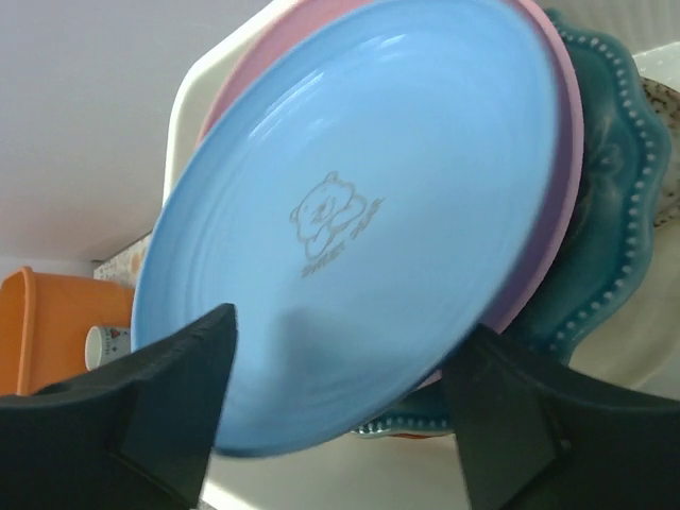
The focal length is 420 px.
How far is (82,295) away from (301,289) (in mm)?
631

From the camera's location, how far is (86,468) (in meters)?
0.061

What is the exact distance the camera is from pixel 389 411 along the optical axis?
151 mm

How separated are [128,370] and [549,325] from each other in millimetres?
114

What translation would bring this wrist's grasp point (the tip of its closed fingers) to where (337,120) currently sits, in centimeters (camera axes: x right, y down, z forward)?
(0.0, -8.2, 3.9)

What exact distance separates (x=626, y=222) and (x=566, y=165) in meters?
0.027

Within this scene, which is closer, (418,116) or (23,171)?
(418,116)

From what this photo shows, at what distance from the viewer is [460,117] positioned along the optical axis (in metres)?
0.152

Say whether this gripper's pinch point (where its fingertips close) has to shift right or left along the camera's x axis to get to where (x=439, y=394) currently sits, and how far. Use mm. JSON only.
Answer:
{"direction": "right", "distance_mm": 35}

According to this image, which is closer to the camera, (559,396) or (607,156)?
(559,396)

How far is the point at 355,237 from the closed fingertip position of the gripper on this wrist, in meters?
0.033

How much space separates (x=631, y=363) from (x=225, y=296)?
0.620 ft

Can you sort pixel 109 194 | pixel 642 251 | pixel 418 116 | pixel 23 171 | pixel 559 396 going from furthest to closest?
pixel 109 194
pixel 23 171
pixel 418 116
pixel 642 251
pixel 559 396

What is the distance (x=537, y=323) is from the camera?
127mm

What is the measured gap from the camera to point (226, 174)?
21.6 cm

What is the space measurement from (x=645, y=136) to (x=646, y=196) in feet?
0.063

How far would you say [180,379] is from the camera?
92 millimetres

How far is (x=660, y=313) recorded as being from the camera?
0.188m

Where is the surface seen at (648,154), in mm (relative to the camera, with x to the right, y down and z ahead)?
(92, -31, 122)

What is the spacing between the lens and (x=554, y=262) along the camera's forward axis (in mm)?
131

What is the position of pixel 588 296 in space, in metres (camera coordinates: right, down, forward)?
(0.073, 0.011, 0.121)

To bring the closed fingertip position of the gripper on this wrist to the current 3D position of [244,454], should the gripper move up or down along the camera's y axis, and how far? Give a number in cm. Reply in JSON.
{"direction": "down", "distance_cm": 3.8}

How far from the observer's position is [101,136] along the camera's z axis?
17.33 inches

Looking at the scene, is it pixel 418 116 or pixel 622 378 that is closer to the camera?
pixel 418 116

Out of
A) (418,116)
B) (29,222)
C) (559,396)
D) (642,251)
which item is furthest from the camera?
(29,222)

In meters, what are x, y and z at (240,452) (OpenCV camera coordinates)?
(-0.030, 0.057, 0.123)
